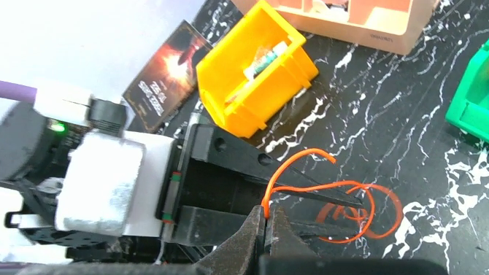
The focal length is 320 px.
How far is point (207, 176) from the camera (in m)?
0.195
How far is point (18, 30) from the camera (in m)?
0.511
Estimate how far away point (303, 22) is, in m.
0.479
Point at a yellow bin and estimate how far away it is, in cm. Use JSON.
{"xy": [241, 103], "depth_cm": 42.0}
